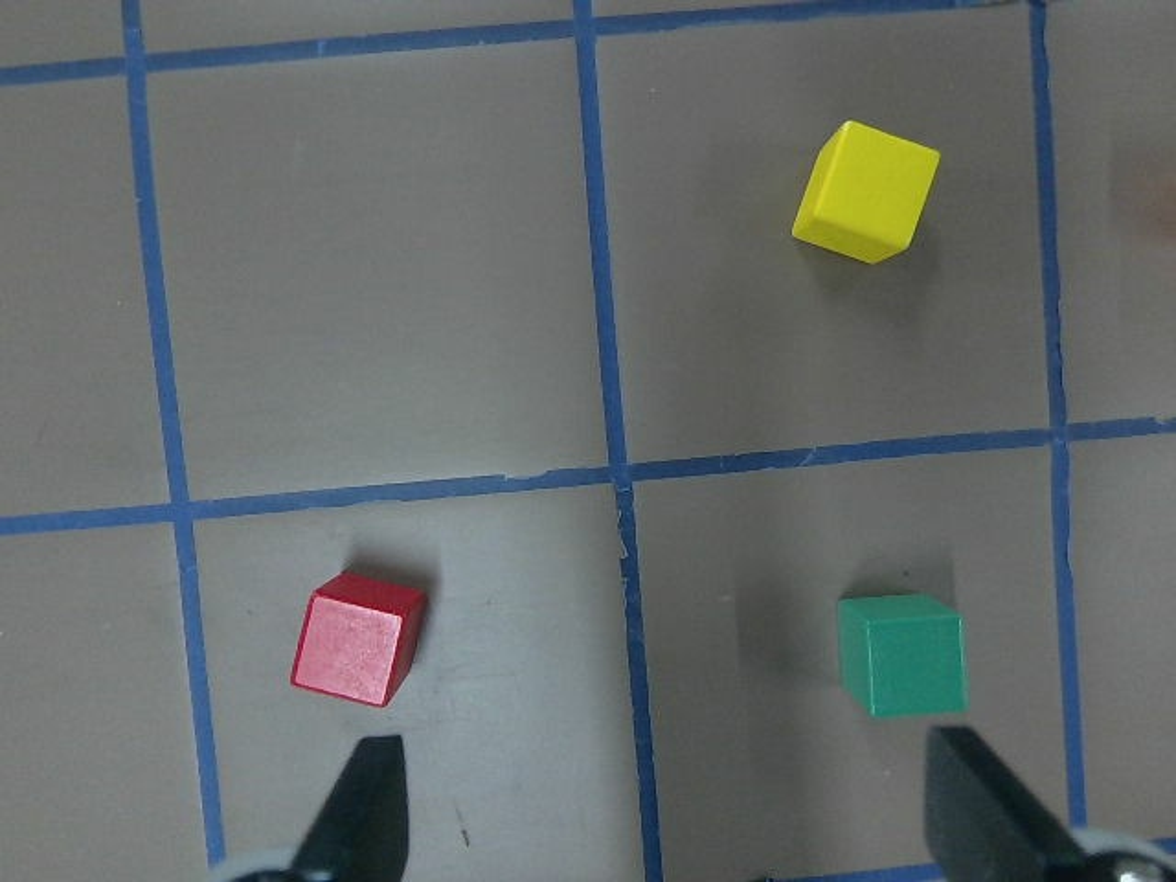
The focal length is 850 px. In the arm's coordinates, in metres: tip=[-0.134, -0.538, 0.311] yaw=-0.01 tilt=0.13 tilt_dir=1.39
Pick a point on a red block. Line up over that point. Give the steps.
Red block: pixel (361, 625)
Going straight down, the gripper lands at: (609, 558)
Gap right in the picture ~ -0.121 m
Gap up in the picture ~ -0.024 m
Picture right, in the arm's axes = (cos(yaw), sin(yaw)) = (cos(-0.01), sin(-0.01)) = (1.000, -0.010)
Picture up, in the arm's axes = (-sin(yaw), cos(yaw)) = (0.010, 1.000)
Move = gap right * picture right + gap up * picture up = -0.121 * (1.000, -0.010) + (-0.024) * (0.010, 1.000) = (-0.121, -0.023) m
Goal = tip + move = (-0.134, -0.538) + (-0.121, -0.023) = (-0.255, -0.561) m
Length of the move = sqrt((-0.121)**2 + (-0.023)**2) = 0.123 m
Lined up to begin with (within 0.02 m)? 0.123 >= 0.02, so no
